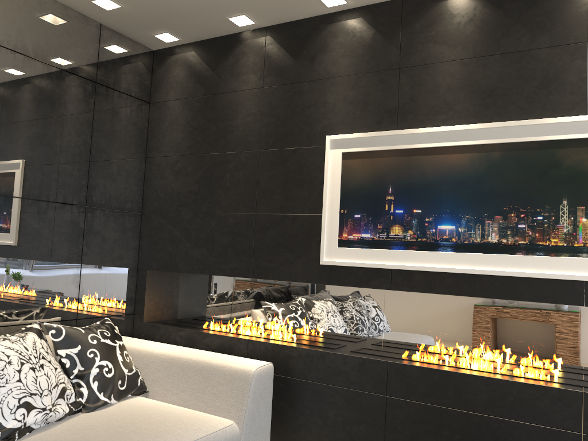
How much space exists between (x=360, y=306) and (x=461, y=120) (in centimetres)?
136

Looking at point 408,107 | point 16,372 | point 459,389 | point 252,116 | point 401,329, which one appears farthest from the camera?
point 252,116

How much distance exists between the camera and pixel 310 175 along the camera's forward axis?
325 centimetres

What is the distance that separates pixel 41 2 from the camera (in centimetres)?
322

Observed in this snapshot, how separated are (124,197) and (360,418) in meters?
2.29

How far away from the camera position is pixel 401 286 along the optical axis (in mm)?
2894

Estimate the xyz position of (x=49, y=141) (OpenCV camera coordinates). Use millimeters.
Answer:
(-1576, -509, 3284)

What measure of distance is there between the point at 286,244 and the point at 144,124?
1597mm

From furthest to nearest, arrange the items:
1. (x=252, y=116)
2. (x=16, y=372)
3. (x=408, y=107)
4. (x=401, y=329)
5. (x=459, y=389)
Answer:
(x=252, y=116), (x=401, y=329), (x=408, y=107), (x=459, y=389), (x=16, y=372)

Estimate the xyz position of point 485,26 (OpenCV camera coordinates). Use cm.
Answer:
(105, -106, 279)

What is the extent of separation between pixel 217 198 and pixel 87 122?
40.8 inches

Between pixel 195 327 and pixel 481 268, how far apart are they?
209cm

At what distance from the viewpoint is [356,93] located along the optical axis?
3.14 m

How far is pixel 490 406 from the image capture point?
2610 mm

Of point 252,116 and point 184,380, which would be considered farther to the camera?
point 252,116

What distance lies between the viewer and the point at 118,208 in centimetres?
377

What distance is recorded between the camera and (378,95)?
10.1 feet

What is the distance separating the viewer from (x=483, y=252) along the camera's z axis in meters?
2.68

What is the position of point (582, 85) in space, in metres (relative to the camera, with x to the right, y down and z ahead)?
(1.43, -0.67, 2.53)

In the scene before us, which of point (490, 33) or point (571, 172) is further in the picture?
point (490, 33)

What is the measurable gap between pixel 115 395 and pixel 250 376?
0.75 meters

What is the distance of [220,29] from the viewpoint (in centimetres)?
362

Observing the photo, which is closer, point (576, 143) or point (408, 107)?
point (576, 143)
